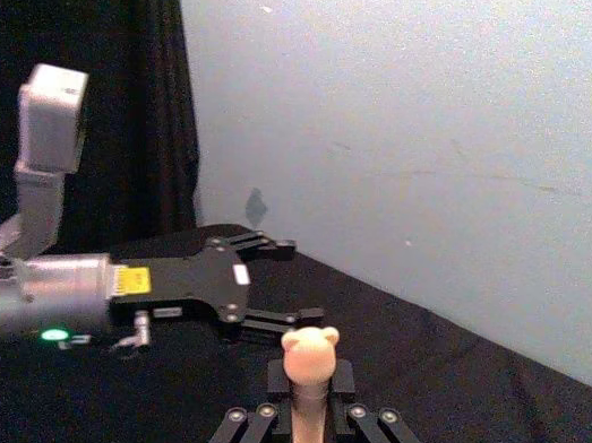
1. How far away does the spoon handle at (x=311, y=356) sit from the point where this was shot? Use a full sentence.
The estimated depth of the spoon handle at (x=311, y=356) from the camera is 13.8 cm.
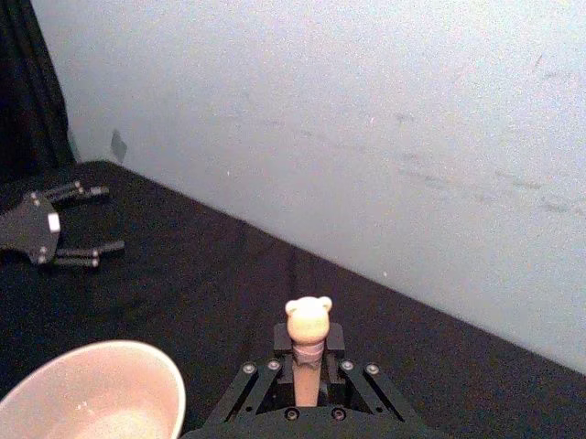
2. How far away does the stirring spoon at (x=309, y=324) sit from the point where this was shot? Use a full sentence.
The estimated depth of the stirring spoon at (x=309, y=324) from the camera is 14.0 cm.
